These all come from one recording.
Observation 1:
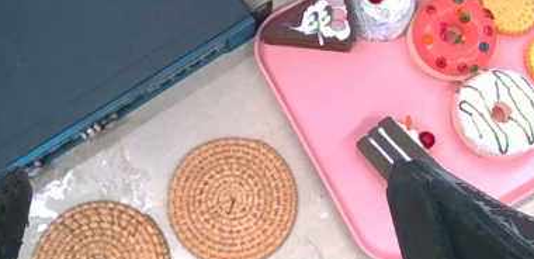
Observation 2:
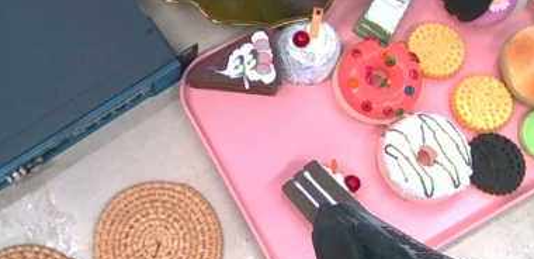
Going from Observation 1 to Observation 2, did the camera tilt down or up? Up.
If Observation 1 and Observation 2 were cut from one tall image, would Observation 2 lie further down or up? Up.
